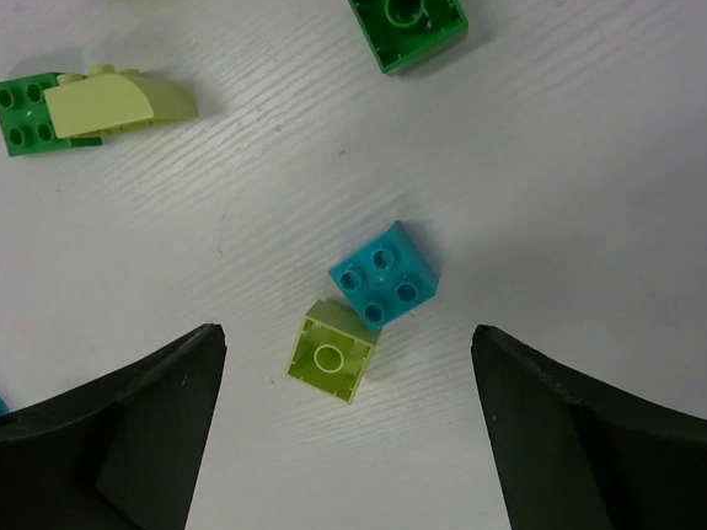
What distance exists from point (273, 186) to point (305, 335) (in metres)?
0.065

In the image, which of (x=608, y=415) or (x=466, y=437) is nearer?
(x=608, y=415)

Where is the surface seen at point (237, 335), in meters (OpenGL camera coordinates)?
(-0.056, -0.034, -0.235)

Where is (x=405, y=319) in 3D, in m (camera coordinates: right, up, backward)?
(0.022, -0.024, -0.212)

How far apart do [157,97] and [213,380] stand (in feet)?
0.373

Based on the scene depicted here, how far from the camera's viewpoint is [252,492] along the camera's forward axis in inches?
10.30

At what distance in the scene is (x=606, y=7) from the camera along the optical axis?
0.163m

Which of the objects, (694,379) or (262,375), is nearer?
(694,379)

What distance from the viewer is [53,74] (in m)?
0.199

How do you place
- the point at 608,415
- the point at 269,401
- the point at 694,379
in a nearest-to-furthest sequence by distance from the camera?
the point at 608,415, the point at 694,379, the point at 269,401

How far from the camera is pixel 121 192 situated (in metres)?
0.228

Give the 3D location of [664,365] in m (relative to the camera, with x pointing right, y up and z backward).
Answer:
(0.123, -0.040, -0.192)

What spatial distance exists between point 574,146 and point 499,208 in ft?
0.112

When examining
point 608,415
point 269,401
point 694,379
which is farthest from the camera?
point 269,401

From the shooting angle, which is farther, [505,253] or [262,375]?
[262,375]

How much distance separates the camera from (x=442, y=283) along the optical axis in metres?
0.204

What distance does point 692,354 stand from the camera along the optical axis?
18.8 centimetres

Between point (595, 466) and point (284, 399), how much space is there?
0.601 feet

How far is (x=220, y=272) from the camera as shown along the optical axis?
22.7 centimetres

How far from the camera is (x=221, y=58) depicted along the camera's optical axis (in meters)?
0.199

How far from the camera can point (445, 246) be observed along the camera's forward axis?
7.83 inches

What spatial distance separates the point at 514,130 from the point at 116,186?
0.179 meters
